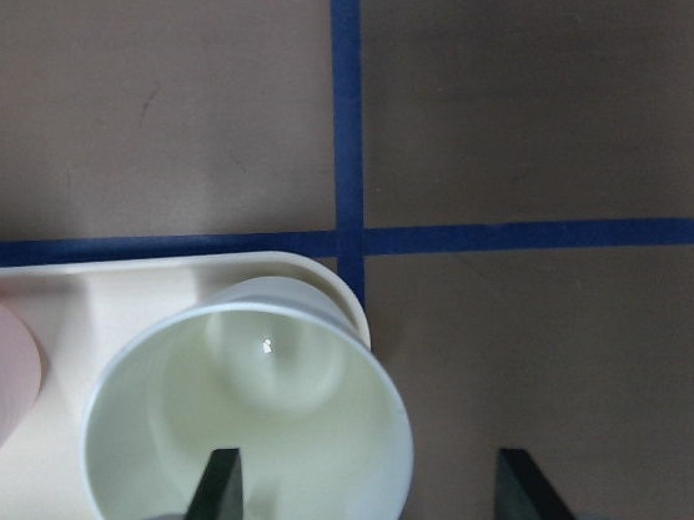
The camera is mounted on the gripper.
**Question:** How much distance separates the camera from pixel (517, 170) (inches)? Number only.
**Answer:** 8

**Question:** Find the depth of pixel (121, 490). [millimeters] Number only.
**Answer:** 148

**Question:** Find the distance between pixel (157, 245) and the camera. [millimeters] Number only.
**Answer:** 209

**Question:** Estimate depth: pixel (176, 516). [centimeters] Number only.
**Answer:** 16

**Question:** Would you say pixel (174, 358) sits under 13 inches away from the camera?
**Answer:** Yes.

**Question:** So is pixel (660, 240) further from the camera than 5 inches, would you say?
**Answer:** Yes.

